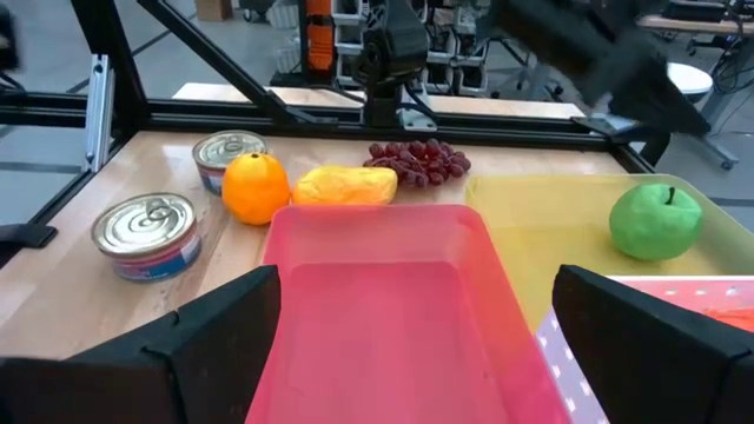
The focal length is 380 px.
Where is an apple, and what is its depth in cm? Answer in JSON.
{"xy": [656, 220], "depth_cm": 37.6}
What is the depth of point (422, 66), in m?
0.52
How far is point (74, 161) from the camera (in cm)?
54.6
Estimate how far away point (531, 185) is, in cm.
43.1
